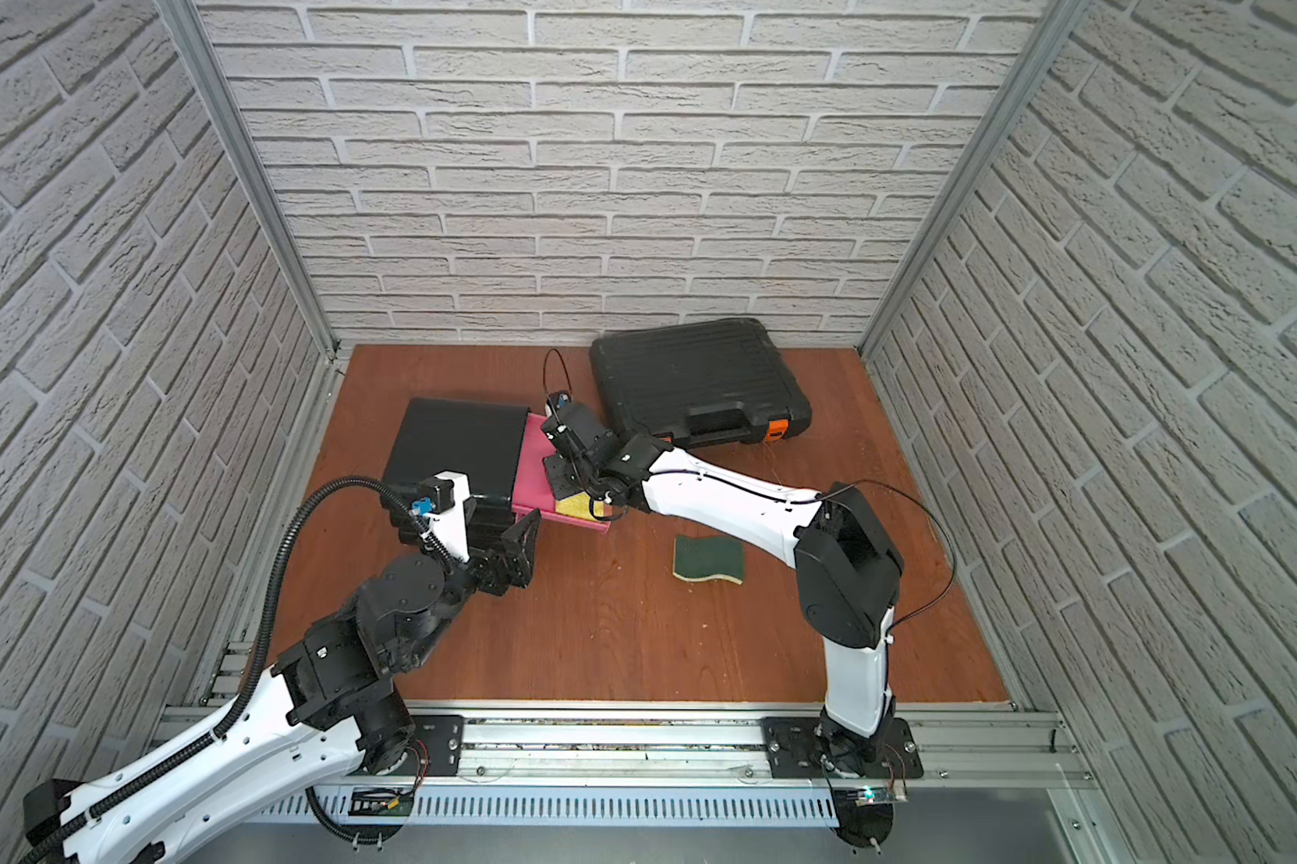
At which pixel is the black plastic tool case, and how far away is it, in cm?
(712, 381), 107.6 cm
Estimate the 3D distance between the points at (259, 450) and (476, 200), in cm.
59.3
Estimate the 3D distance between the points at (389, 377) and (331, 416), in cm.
13.9
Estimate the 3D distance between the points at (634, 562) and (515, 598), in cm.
20.2
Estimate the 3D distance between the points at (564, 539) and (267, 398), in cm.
59.5
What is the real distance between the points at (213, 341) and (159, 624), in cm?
40.7
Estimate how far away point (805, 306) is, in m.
1.21
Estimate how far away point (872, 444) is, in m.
1.08
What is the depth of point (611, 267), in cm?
112.6
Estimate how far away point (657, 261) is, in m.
1.12
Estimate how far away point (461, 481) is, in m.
0.60
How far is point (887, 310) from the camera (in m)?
1.16
